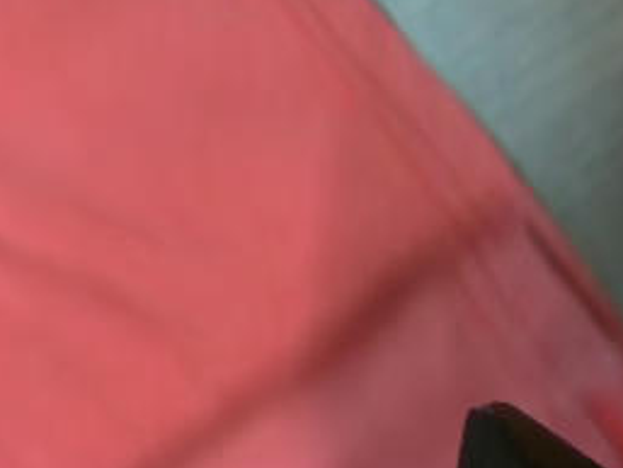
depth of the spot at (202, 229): 21.8 cm
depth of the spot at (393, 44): 19.9 cm
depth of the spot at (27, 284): 23.4 cm
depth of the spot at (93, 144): 22.2 cm
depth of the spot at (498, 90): 19.5 cm
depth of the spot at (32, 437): 24.2 cm
